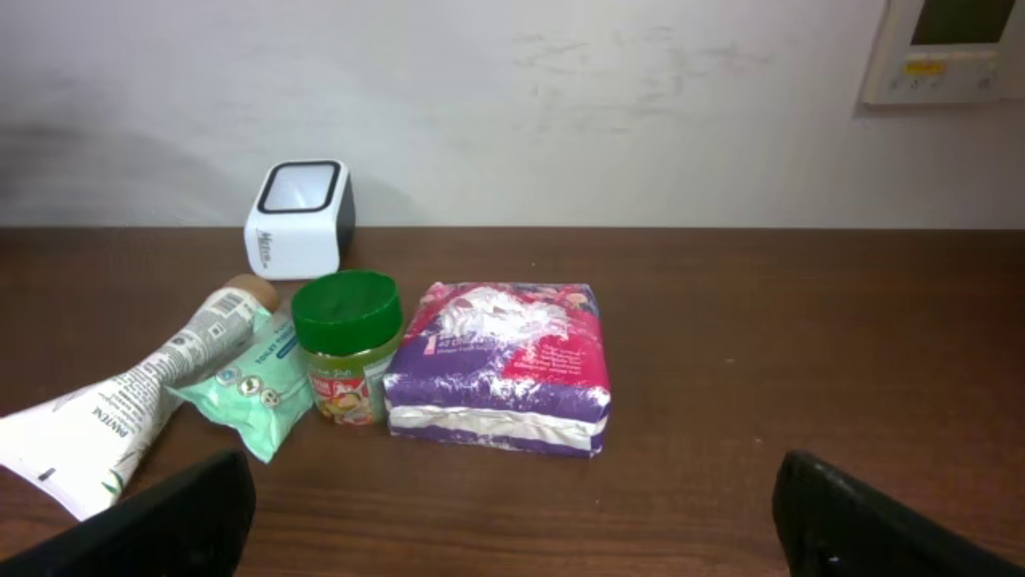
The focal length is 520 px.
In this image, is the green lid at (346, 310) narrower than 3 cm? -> no
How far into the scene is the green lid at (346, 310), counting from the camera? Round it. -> 31 cm
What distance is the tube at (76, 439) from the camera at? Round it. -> 28 cm
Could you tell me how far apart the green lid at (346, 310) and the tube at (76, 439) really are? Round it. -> 16 cm
